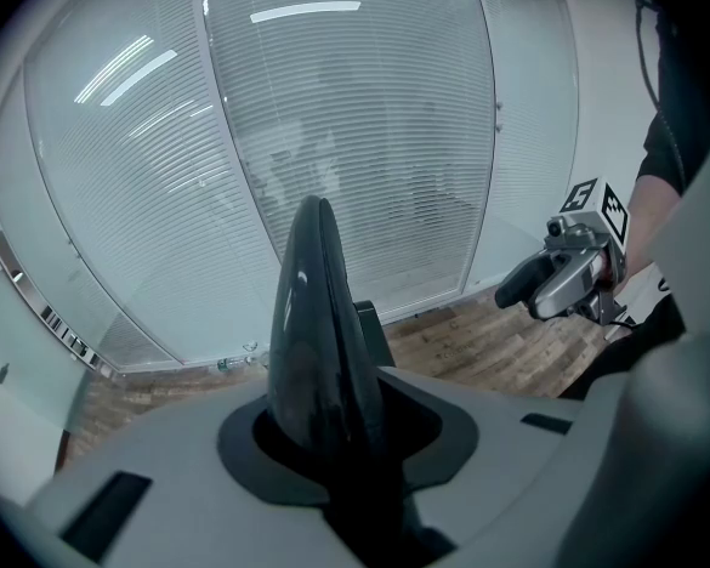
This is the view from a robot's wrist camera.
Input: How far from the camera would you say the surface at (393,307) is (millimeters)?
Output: 1224 millimeters
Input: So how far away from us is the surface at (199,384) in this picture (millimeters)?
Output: 994 millimeters
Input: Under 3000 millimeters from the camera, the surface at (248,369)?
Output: yes
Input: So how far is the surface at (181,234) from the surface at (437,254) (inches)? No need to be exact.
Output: 51 inches
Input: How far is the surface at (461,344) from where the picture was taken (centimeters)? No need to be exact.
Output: 105 centimeters
